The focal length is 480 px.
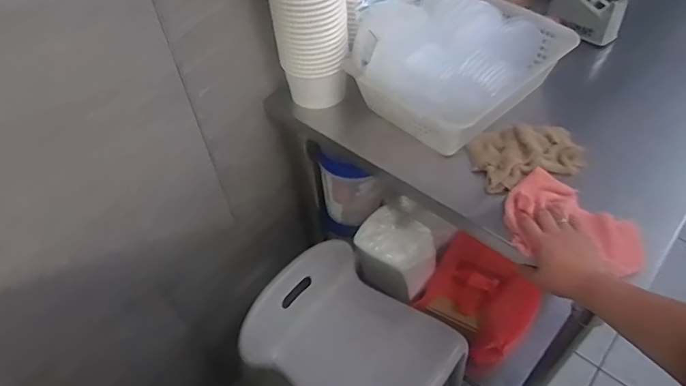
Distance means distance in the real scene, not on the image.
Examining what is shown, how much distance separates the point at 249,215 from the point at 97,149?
0.393 meters

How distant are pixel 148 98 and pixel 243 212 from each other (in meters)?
0.366

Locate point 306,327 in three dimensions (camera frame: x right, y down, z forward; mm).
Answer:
(-77, 283, 1015)

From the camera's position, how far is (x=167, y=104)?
777 millimetres

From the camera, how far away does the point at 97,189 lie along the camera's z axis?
765 millimetres

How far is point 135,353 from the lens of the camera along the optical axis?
1.051m

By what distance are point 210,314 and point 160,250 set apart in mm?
295

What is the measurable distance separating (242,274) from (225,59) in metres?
0.572

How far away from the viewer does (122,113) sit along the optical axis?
734 millimetres

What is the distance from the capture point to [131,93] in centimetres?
72.6

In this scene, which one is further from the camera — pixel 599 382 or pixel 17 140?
pixel 599 382

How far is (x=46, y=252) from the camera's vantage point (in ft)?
2.385

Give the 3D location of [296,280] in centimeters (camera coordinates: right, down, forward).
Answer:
(-10.2, 19.2, 105.7)

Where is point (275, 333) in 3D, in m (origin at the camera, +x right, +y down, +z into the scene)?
(-0.139, 0.292, 1.004)

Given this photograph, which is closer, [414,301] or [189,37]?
[189,37]

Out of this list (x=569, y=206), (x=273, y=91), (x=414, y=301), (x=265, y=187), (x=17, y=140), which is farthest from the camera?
(x=414, y=301)

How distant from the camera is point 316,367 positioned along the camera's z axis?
97.8 cm

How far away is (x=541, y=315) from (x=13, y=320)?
3.565 ft

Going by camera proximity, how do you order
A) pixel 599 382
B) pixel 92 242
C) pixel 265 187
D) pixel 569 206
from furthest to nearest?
pixel 599 382 → pixel 265 187 → pixel 92 242 → pixel 569 206

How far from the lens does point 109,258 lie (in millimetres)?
850

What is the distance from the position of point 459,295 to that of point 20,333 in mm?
915

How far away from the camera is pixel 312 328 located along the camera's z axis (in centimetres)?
101.5

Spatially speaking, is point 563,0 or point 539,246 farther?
point 563,0
